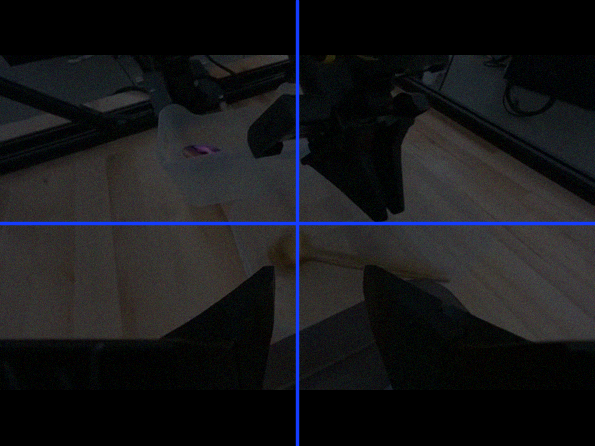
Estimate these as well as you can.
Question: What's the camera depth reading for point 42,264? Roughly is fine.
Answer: 0.36 m

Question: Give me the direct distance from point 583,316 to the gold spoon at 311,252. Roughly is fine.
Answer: 0.26 m

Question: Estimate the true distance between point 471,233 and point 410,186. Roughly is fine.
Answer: 0.10 m

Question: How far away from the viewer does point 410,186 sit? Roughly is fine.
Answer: 0.40 m

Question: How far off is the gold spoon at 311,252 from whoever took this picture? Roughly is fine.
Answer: 0.33 m

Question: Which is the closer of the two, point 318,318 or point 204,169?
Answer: point 318,318

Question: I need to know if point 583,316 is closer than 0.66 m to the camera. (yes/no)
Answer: yes

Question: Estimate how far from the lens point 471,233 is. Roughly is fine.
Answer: 0.35 m

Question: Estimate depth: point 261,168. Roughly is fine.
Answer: 0.38 m

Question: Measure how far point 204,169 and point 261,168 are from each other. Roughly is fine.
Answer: 0.07 m

